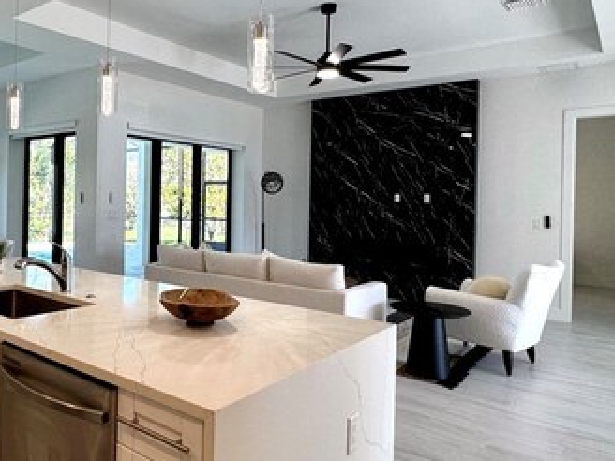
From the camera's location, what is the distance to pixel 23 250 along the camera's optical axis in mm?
6789

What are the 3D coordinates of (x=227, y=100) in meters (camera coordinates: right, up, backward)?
(-1.22, 1.94, -7.75)

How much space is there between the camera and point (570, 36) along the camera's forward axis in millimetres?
5890

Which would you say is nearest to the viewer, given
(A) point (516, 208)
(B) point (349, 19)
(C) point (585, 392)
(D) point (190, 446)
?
(D) point (190, 446)

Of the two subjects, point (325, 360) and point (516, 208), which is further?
point (516, 208)

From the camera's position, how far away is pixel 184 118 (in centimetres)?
696

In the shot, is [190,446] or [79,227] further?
[79,227]

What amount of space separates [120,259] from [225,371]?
5.15 m

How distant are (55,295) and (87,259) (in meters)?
3.85

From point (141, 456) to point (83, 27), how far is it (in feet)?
14.5

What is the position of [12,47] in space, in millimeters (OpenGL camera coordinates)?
(-3411, 2114, -5527)

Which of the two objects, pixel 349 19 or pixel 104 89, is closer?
pixel 104 89

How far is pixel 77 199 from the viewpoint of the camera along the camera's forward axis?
19.5 feet

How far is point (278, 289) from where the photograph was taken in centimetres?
414

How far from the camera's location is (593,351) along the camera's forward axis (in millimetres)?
5379

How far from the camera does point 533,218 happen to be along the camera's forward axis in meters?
6.69

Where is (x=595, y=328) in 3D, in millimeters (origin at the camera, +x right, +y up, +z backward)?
(2887, -999, -6364)

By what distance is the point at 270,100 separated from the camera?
7.98m

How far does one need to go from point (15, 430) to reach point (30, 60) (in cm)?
507

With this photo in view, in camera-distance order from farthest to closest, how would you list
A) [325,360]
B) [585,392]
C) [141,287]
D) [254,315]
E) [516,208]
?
1. [516,208]
2. [585,392]
3. [141,287]
4. [254,315]
5. [325,360]

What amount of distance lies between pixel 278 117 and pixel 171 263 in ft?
13.9

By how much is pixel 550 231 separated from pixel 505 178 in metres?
0.75

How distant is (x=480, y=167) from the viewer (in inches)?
272
